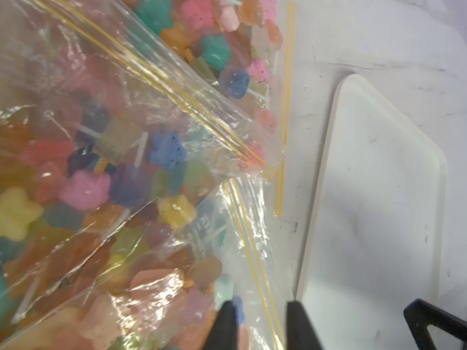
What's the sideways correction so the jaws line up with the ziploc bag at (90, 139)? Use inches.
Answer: left by 3.6
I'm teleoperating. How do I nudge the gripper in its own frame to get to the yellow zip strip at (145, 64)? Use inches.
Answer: left by 2.7; up by 2.2; forward by 4.2
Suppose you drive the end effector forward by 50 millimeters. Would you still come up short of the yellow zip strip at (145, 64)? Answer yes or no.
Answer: yes
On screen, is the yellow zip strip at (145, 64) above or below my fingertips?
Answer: above
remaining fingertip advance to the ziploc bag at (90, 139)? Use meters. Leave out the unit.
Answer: 0.076
